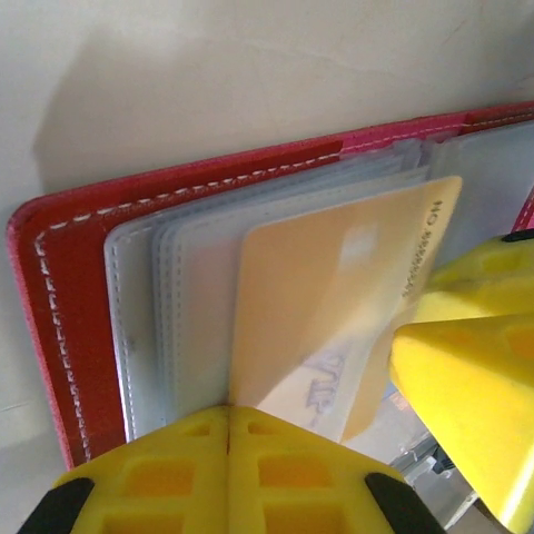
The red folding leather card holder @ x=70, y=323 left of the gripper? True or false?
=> True
